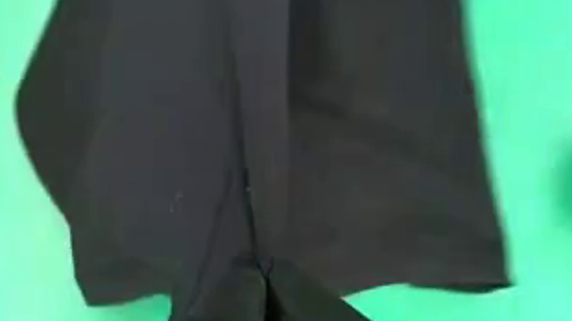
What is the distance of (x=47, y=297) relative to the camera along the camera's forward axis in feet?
0.880

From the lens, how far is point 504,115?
0.333 meters

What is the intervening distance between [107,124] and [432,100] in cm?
16.4

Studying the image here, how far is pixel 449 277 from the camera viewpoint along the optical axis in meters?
0.312

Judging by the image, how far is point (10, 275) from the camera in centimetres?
26.6

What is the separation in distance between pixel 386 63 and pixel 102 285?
6.97 inches

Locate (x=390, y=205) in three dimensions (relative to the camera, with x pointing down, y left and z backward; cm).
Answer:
(2.2, -4.9, -30.4)

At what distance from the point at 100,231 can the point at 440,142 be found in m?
0.174

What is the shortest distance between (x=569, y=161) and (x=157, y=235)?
0.219 metres

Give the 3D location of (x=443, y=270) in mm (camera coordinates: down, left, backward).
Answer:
(55, -77, -312)

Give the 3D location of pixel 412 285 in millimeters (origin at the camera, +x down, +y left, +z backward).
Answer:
(63, -61, -310)

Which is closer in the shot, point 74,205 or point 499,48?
point 74,205

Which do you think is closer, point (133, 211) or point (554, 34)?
point (133, 211)

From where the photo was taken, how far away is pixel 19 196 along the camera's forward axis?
0.272m

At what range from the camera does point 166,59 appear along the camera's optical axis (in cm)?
27.3

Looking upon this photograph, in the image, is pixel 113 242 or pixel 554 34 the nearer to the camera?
pixel 113 242

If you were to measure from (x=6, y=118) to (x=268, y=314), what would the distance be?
23.7 centimetres

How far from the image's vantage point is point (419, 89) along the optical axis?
0.317m

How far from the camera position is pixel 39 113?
0.277 metres

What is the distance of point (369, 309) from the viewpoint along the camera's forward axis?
305 mm

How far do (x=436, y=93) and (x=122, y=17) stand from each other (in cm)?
16.2
